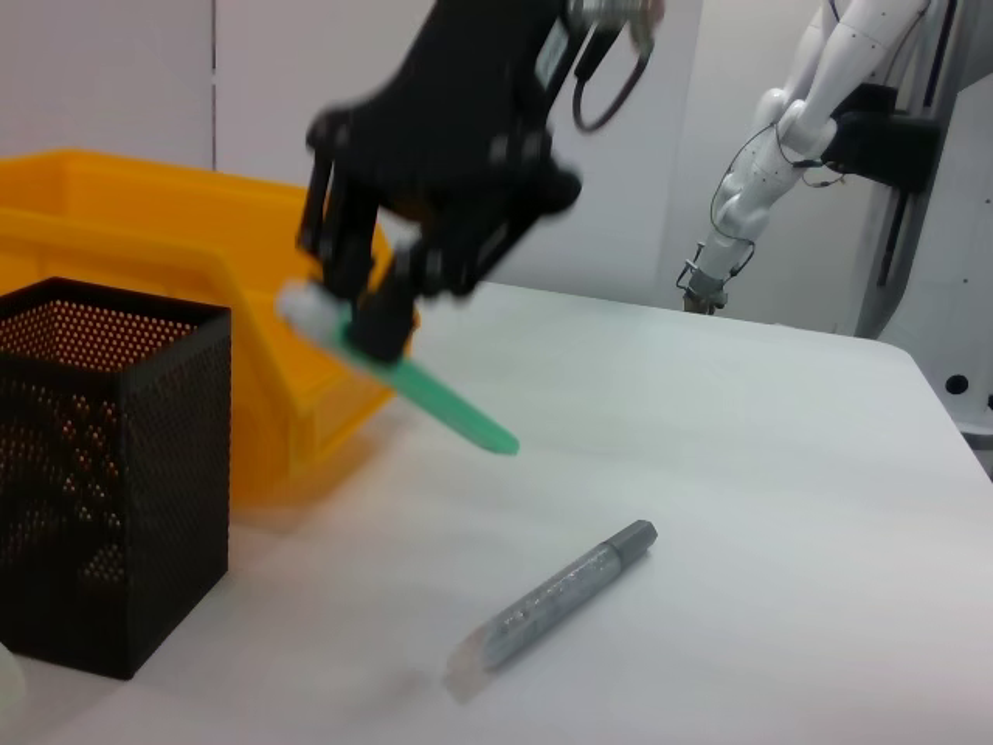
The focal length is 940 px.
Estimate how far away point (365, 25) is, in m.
0.789
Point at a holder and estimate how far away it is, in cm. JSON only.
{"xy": [110, 464], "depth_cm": 28.4}
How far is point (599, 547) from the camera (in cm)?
39.3
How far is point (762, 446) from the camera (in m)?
0.542
